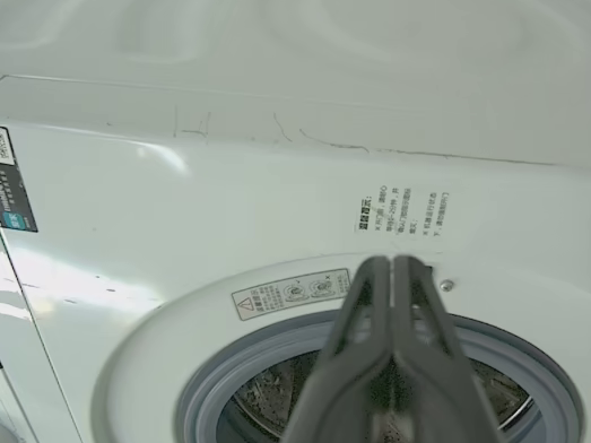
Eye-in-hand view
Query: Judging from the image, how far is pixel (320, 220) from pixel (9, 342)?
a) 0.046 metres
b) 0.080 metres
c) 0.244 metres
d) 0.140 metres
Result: c)
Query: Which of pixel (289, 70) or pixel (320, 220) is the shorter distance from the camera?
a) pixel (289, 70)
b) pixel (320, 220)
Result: b)
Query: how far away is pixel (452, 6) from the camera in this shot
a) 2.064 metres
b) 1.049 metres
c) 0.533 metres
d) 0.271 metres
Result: c)
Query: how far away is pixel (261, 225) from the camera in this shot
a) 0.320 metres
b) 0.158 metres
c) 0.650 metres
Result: a)
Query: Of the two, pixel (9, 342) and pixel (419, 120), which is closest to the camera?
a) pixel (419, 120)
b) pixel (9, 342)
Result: a)
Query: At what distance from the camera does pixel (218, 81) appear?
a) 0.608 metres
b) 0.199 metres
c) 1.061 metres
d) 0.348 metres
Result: d)
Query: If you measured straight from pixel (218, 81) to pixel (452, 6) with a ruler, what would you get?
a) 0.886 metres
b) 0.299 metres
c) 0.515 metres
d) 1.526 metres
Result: b)
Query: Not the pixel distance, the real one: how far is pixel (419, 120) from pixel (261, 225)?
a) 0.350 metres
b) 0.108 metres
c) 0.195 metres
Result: b)
